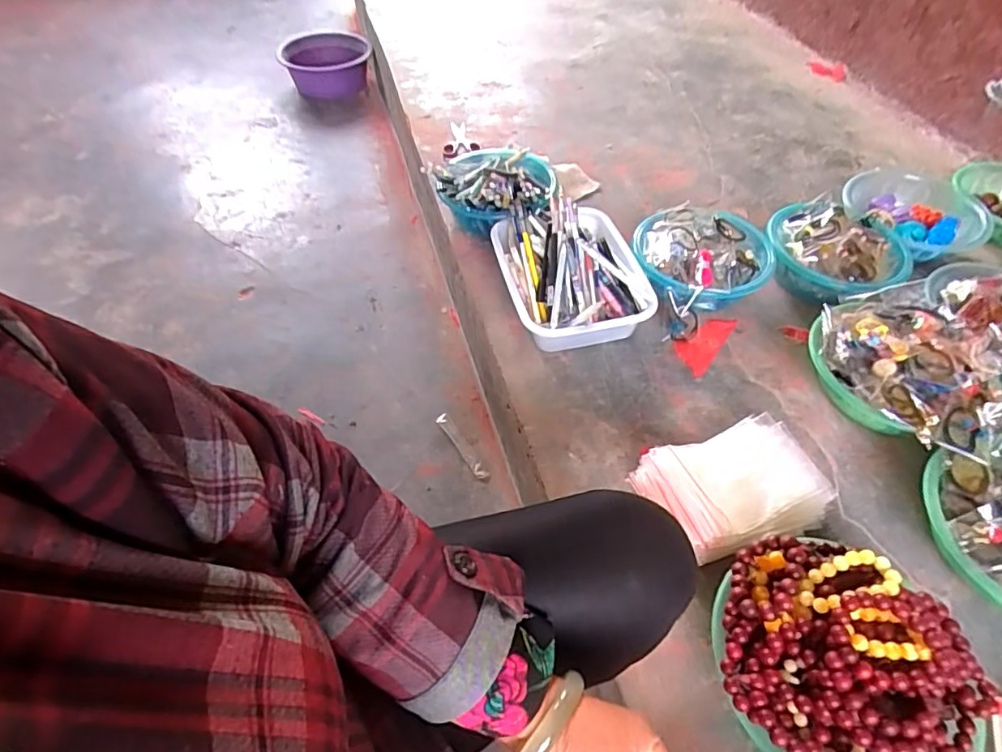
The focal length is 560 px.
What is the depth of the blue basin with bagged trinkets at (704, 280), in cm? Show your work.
Endpoints: (650, 284), (765, 235)
Actual size ~ 20.7 cm
Size in the image = sqrt((765 - 650)**2 + (284 - 235)**2) = 125 px
Distance from the camera = focal length * actual size / size in the image = 560 * 20.7 / 125 = 92.7 cm
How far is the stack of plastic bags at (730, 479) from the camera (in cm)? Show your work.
Endpoints: (637, 493), (797, 441)
Actual size ~ 20.8 cm
Size in the image = sqrt((797 - 637)**2 + (493 - 441)**2) = 168 px
Distance from the camera = focal length * actual size / size in the image = 560 * 20.8 / 168 = 69.3 cm
